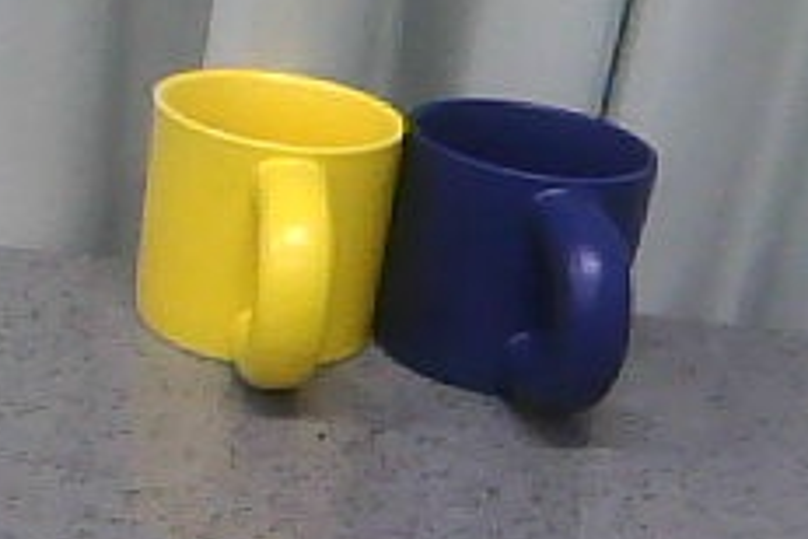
> If a scanner bar swept this photo starting at its right side, which would it pass over later, the dark blue mug near (515, 222) or the yellow mug near (267, 162)?
the yellow mug
> Would it be wrong to say the yellow mug near (267, 162) is in the right half of the picture?
yes
